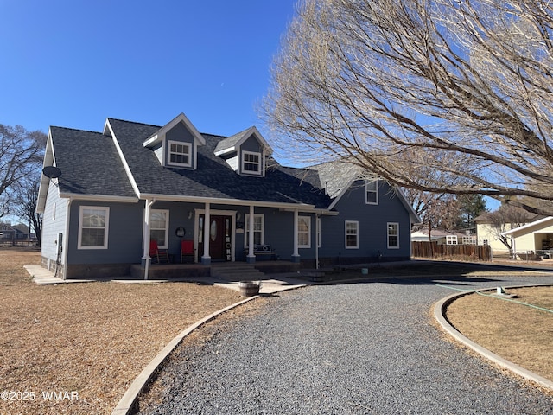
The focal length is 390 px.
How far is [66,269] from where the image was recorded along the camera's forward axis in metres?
12.8

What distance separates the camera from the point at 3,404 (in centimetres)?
356

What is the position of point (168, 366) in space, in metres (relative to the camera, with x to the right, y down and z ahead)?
(-1.30, 1.91, 4.64)

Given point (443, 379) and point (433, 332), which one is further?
point (433, 332)

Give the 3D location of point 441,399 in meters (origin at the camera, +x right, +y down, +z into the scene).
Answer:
(1.68, 1.96, 3.95)

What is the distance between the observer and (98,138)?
16984 mm

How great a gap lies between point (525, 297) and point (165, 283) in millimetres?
10378

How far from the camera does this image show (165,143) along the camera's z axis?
50.6 ft

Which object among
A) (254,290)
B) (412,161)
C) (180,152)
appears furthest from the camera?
(180,152)

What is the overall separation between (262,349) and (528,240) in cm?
3537

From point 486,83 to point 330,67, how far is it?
8.21ft

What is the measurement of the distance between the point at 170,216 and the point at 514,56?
12.2m

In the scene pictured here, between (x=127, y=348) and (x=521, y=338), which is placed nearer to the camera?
(x=127, y=348)

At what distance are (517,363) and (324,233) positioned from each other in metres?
13.7

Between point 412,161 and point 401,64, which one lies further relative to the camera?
point 412,161

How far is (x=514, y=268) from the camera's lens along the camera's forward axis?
20297 mm

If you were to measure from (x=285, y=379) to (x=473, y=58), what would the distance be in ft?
17.8

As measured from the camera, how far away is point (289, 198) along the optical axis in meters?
16.4

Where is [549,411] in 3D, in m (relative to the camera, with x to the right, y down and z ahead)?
(2.66, 1.98, 3.76)

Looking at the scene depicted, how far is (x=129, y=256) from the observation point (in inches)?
551

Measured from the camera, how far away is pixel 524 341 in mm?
6109

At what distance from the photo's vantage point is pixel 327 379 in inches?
171

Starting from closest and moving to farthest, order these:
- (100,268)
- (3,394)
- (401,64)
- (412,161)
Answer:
(3,394) < (401,64) < (412,161) < (100,268)
